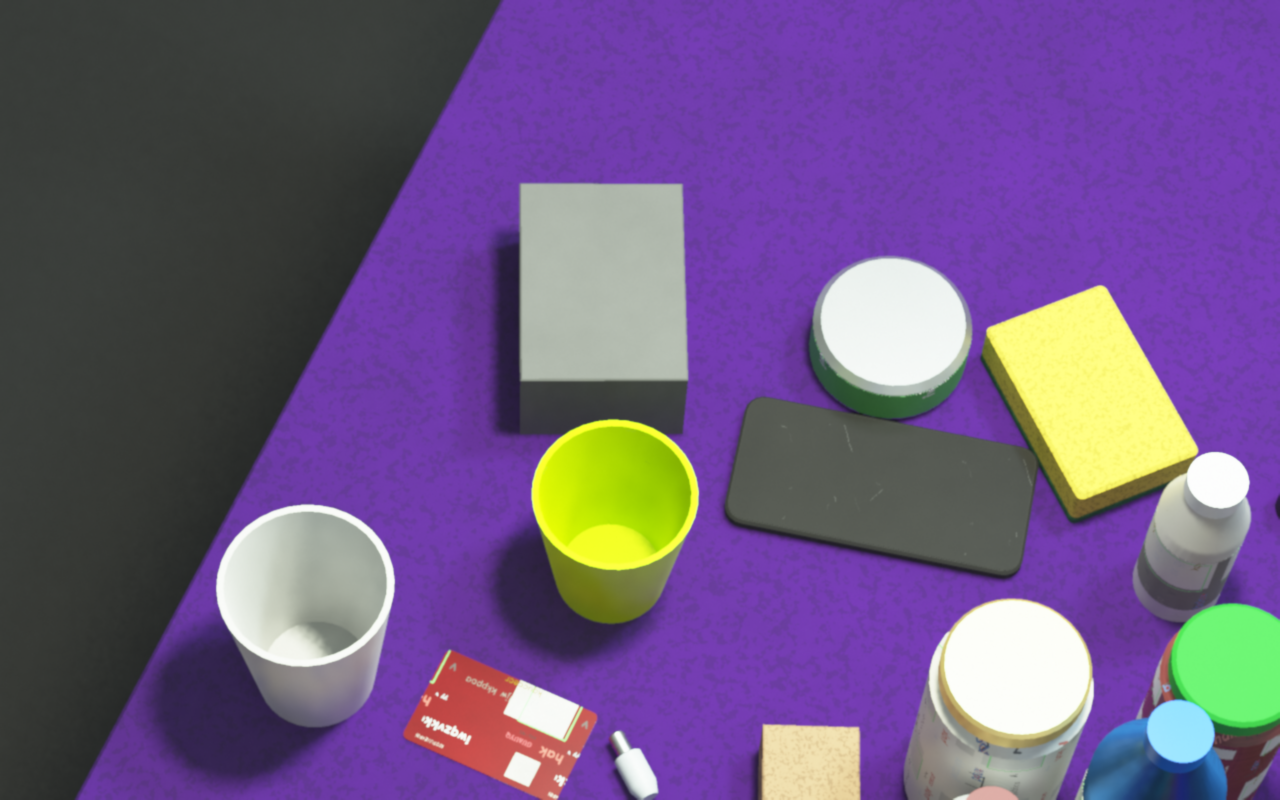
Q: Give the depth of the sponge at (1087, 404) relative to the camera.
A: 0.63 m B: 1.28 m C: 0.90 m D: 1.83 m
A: D
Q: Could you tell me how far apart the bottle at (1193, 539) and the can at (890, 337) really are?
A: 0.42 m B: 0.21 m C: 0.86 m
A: B
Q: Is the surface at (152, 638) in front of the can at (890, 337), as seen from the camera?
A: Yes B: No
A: B
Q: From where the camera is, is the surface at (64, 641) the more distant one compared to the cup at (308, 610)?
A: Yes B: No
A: A
